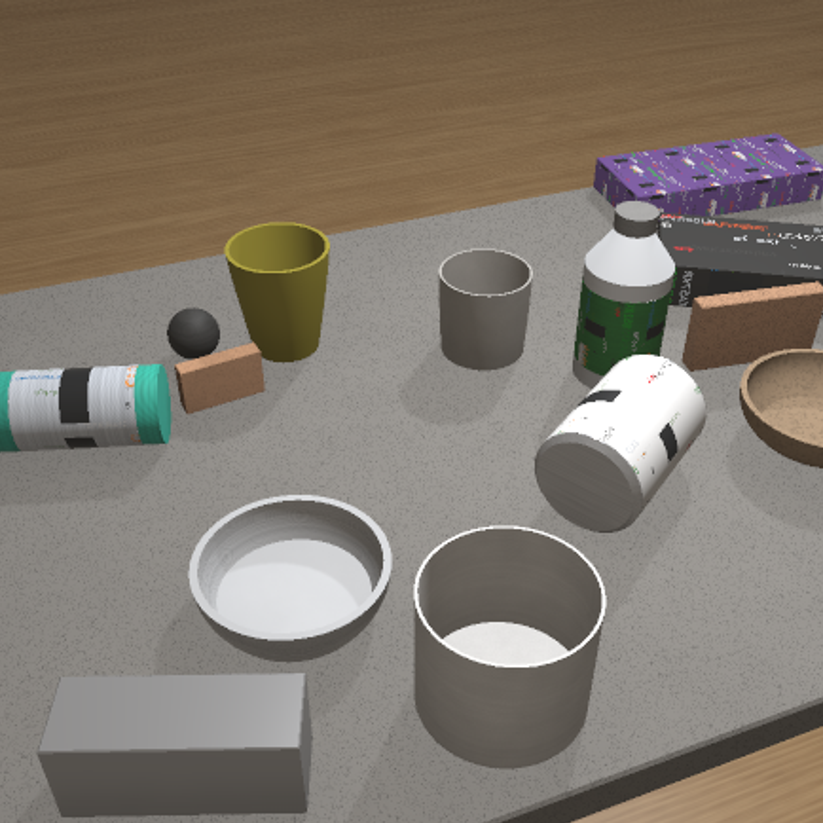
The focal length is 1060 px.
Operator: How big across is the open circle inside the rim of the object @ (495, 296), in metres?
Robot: About 0.067m.
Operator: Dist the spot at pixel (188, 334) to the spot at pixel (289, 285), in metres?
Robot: About 0.091m.
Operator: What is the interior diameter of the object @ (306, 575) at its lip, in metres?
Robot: About 0.106m.
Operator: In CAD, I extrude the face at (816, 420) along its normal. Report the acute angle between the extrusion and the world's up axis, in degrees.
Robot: About 0°.
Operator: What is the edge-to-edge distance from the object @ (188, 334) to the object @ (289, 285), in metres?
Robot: About 0.020m.
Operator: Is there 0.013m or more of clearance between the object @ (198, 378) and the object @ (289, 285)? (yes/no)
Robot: Yes.
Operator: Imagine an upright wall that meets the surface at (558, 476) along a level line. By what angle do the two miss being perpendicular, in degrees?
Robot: About 90°.
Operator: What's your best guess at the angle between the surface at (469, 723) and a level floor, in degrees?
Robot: About 90°.
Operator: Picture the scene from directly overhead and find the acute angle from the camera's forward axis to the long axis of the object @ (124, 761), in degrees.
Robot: About 89°.
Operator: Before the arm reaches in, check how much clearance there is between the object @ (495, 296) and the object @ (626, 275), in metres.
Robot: About 0.038m.
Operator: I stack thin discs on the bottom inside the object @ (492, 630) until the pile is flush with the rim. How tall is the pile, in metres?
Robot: About 0.075m.
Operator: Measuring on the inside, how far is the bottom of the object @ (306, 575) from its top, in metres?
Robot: About 0.026m.
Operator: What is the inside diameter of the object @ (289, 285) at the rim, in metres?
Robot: About 0.071m.
